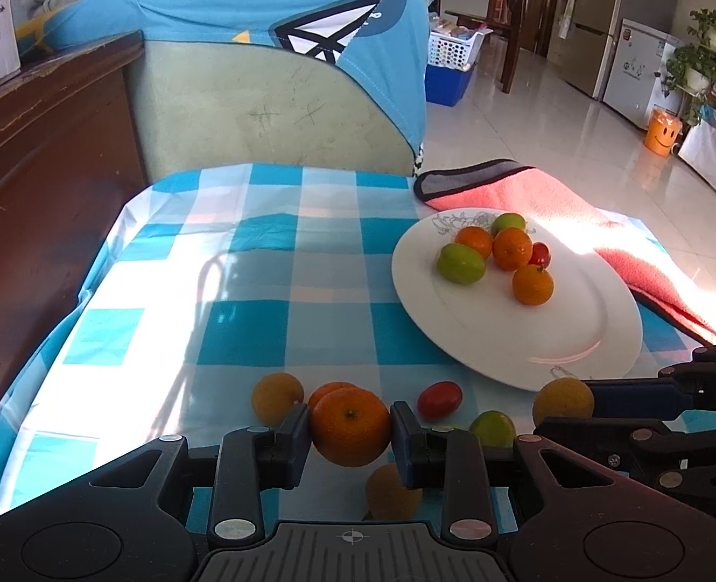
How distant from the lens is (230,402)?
21.6 cm

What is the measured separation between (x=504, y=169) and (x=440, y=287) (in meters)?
0.20

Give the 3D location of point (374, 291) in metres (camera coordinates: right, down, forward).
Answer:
(0.012, 0.000, 0.294)

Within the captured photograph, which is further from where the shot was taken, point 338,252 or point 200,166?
point 200,166

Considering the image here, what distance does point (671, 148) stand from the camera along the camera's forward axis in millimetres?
1731

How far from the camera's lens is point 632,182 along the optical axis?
54.20 inches

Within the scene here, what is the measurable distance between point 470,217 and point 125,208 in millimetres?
338

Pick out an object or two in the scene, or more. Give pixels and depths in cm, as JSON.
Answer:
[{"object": "checked blue-and-white plastic cloth", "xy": [246, 294], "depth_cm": 28.2}]

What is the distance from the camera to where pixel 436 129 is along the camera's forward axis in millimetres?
1433

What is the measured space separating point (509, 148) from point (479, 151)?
165mm

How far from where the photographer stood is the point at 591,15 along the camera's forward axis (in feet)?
7.15

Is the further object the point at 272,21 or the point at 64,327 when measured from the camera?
the point at 272,21

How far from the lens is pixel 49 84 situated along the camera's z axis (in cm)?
18.9

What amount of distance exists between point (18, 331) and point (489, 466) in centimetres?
29.0

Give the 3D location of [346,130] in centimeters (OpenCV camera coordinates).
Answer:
(-1.1, -17.0, 40.4)

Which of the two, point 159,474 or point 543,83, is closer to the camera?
point 159,474

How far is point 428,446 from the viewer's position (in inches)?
4.08

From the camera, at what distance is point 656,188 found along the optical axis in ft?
4.56
